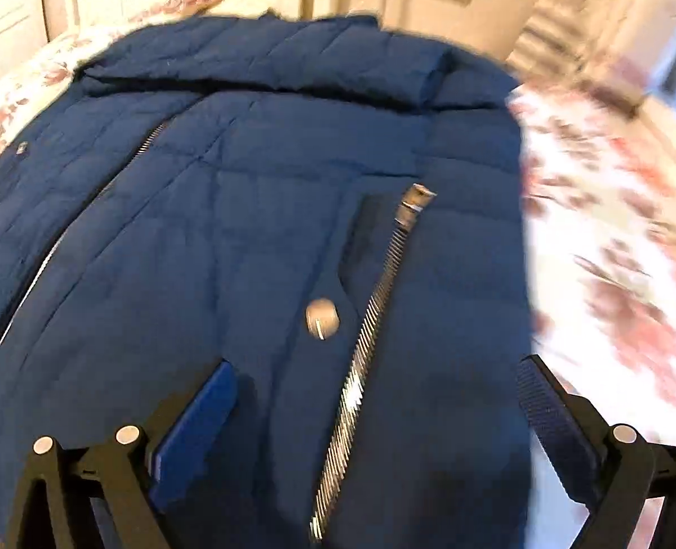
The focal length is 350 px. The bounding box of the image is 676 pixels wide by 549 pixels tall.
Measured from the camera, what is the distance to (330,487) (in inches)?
4.05

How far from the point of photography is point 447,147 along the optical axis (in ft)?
0.665

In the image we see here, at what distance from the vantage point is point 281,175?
0.605 feet

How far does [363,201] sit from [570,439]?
14.4 cm

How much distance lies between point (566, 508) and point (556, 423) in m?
0.079

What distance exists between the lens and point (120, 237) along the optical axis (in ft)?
0.516

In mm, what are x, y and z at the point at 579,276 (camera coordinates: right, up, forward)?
(149, -2, 177)

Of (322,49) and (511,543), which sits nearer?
(511,543)

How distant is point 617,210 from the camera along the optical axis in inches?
8.68

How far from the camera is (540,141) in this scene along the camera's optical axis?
275 mm

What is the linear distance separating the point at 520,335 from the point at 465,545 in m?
0.092

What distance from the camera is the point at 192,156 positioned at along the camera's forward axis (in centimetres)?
19.5

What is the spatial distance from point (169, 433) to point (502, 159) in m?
0.226

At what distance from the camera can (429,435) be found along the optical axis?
4.42 inches

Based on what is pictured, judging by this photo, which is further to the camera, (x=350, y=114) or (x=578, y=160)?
(x=578, y=160)

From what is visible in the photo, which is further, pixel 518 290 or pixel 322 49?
pixel 322 49

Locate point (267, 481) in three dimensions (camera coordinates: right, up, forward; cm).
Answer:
(-2.7, -7.2, 10.3)
